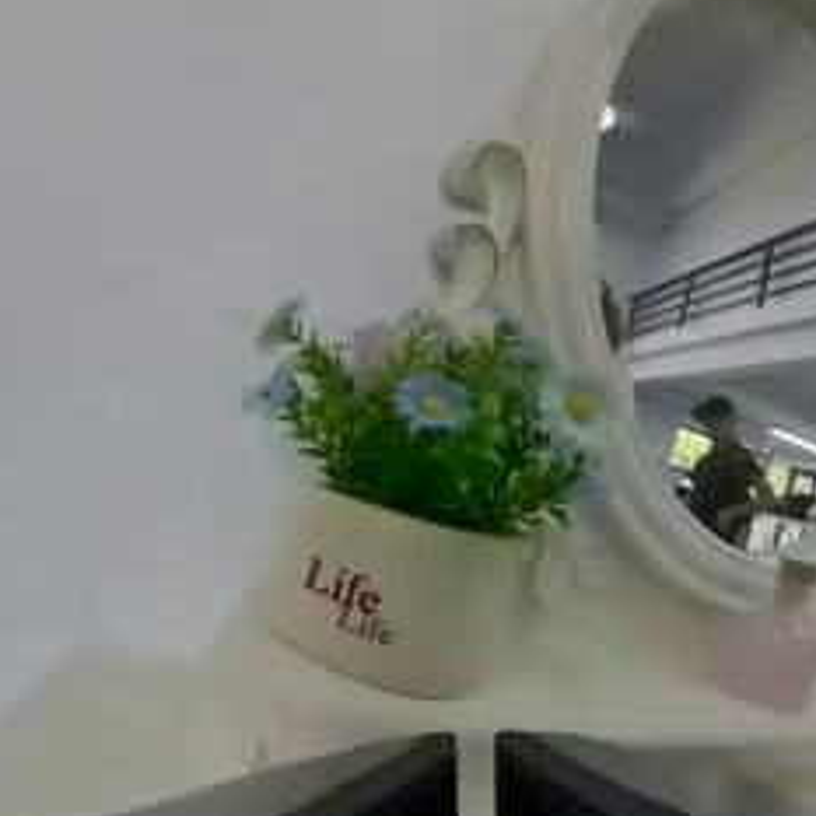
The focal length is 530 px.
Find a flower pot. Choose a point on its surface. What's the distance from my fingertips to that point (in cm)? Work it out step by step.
Where the fingertips would meet: pixel (524, 719), depth ≈ 11.0 cm
Flower pot: pixel (400, 607), depth ≈ 22.0 cm
Ahead = object depth − fingertip depth = 22.0 − 11.0 = 11.0 cm
Right of the fingertips ≈ -4.5 cm
Down from the fingertips ≈ 0.3 cm
Distance = √(ahead² + right² + down²) = √(11.0² + (-4.5)² + 0.3²) = 11.9 cm
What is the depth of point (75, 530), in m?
0.321
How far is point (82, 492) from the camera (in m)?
0.321
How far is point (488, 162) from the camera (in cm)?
31.9
